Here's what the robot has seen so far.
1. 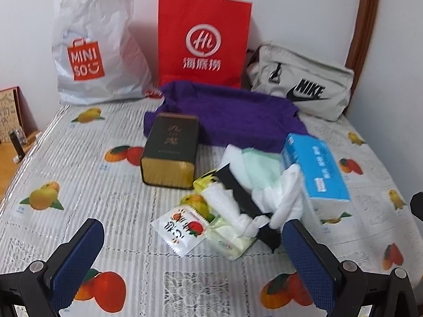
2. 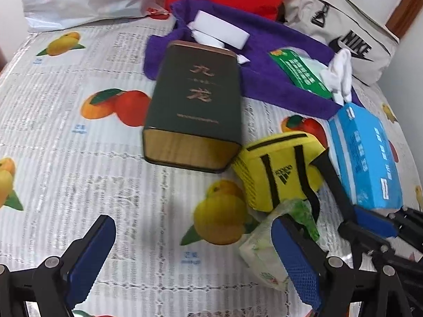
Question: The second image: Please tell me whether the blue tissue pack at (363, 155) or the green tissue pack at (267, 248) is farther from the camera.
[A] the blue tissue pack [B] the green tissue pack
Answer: [A]

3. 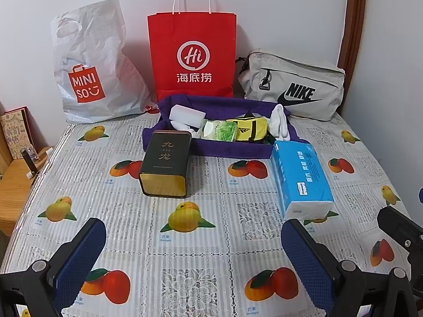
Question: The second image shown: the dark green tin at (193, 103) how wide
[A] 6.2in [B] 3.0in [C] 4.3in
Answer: [B]

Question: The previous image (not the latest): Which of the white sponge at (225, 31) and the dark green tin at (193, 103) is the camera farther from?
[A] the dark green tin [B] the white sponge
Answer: [B]

